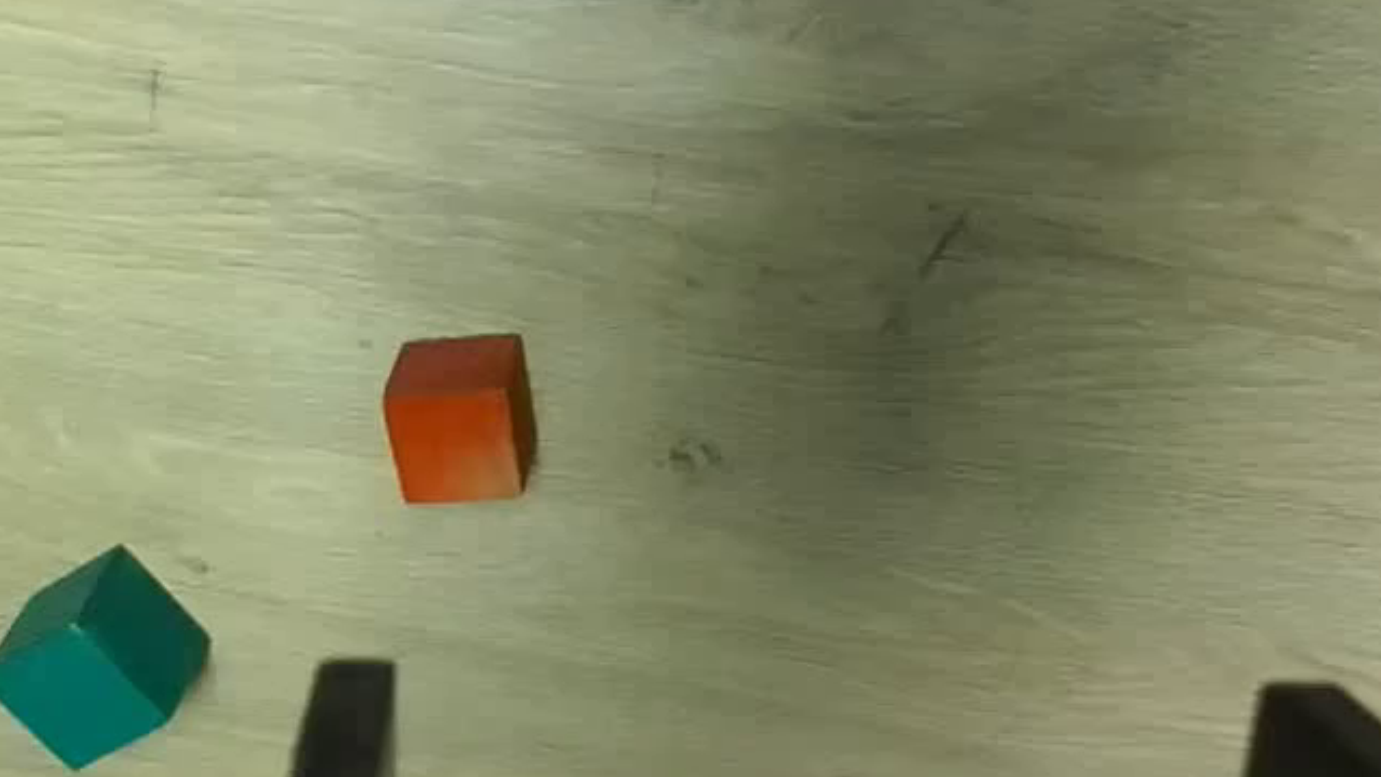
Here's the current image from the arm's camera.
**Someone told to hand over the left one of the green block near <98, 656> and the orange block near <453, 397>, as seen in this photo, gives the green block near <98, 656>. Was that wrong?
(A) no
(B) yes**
A

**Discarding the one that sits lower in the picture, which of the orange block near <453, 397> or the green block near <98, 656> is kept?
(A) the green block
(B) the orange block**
B

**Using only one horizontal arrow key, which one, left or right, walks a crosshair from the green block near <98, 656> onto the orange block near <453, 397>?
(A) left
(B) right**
B

